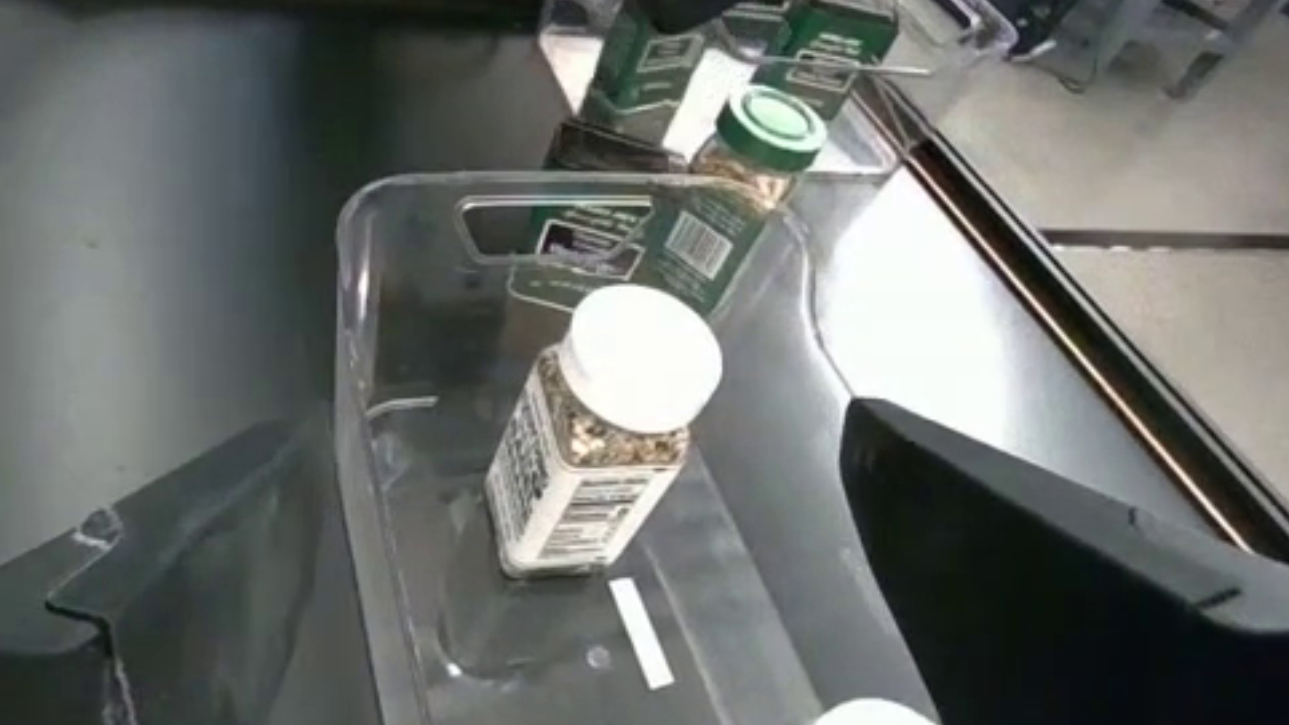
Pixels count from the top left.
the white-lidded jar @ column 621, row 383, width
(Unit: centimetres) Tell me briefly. Roughly 5.4 centimeters.
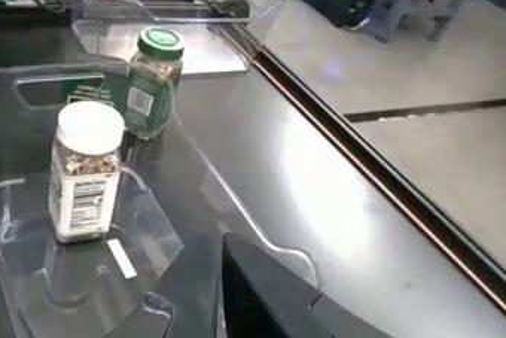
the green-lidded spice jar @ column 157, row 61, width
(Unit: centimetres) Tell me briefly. Roughly 4.7 centimeters.
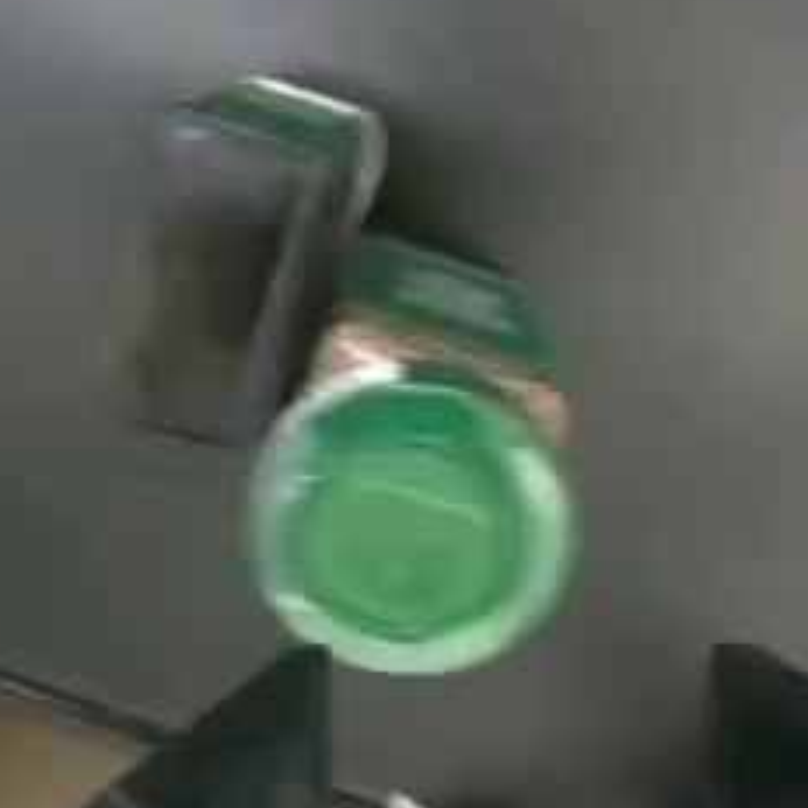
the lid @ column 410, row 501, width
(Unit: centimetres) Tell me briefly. Roughly 4.3 centimeters.
